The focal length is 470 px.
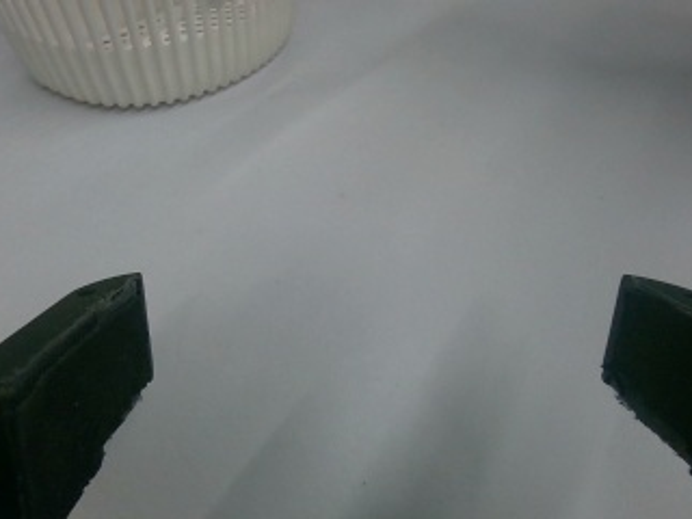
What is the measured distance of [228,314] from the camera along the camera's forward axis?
159 millimetres

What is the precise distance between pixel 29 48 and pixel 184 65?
68 mm

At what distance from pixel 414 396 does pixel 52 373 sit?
0.109m

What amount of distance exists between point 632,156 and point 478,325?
0.142 m

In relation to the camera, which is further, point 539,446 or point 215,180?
point 215,180

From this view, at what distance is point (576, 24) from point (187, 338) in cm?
33.8

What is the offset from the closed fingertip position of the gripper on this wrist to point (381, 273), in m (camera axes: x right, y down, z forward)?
(0.006, -0.002, 0.063)

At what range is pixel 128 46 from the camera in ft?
0.650

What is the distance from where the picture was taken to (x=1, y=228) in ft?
0.571

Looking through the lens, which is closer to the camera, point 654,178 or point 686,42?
point 654,178

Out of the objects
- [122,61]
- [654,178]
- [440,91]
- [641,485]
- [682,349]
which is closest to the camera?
[682,349]

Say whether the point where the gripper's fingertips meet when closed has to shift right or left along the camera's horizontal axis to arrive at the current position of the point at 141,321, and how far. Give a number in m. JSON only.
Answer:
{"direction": "left", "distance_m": 0.043}

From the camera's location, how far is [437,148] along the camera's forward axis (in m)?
0.228

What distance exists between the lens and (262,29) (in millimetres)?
235

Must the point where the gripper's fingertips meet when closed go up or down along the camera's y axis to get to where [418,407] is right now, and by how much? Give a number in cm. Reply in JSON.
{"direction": "down", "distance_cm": 3.8}

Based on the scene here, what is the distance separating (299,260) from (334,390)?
2.09 inches

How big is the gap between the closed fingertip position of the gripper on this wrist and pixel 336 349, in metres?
0.048

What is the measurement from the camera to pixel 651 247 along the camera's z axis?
7.76 inches

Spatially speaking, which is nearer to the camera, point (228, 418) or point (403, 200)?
point (228, 418)

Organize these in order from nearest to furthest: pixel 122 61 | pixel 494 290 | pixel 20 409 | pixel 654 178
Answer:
pixel 20 409 → pixel 494 290 → pixel 122 61 → pixel 654 178

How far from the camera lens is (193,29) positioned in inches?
8.03

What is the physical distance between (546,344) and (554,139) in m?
0.125

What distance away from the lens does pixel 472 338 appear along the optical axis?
0.531ft

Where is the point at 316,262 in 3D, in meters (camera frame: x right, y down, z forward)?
(-0.011, 0.001, 0.177)

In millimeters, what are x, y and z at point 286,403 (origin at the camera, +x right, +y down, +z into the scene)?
(-18, 44, 142)

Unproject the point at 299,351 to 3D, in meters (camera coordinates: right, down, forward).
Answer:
(-0.015, 0.030, 0.153)

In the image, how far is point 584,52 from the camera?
30.4 cm
